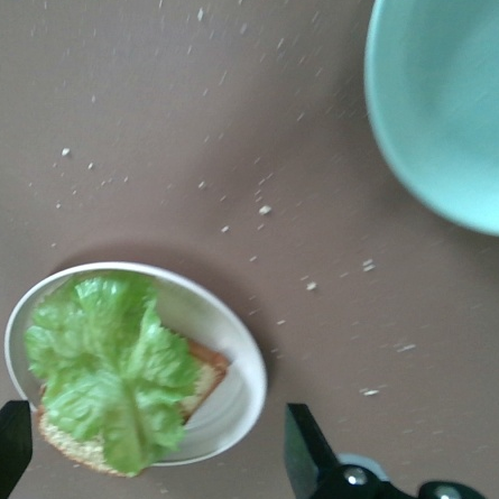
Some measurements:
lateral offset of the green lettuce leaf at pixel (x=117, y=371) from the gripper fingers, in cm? 4.0 centimeters to the left.
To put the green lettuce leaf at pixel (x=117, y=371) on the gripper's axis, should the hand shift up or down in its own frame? Down.
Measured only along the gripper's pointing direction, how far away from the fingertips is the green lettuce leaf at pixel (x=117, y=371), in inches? Around 5.4 inches.
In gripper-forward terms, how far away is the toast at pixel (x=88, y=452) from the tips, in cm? Around 16.6 centimeters.
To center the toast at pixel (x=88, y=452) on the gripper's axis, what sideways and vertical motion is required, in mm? 69 millimeters to the left, then 116 millimeters down.
